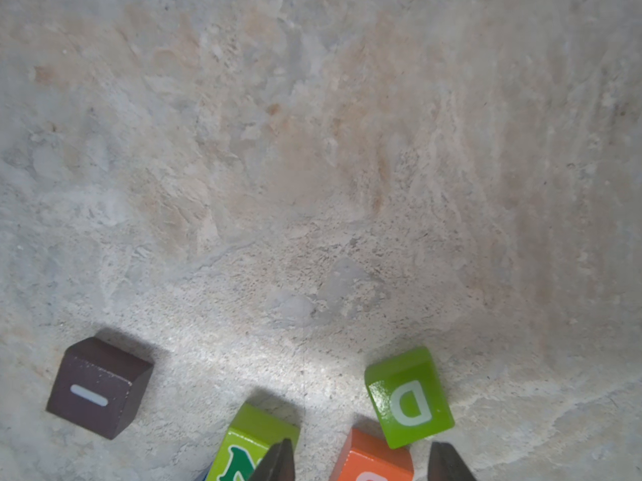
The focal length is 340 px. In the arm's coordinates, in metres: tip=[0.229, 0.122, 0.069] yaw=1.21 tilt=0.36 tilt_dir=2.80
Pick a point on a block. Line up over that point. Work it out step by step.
Block: at (101, 378)
Going straight down, the gripper lands at: (364, 375)
Error right in the image ≈ -0.109 m
Error up in the image ≈ 0.000 m
Image right, in the arm's axes = (cos(yaw), sin(yaw)) = (cos(1.21), sin(1.21)) = (0.353, 0.936)
Image up, in the arm's axes = (-sin(yaw), cos(yaw)) = (-0.936, 0.353)
Move = error right × image right + error up × image up = -0.109 × (0.353, 0.936) + 0.000 × (-0.936, 0.353) = (-0.038, -0.102) m
Goal = tip + move = (0.229, 0.122) + (-0.038, -0.102) = (0.191, 0.020) m
Distance to move = √((-0.038)² + (-0.102)²) = 0.109 m
Lined up already (within 0.02 m)? 0.109 ≥ 0.02, so no
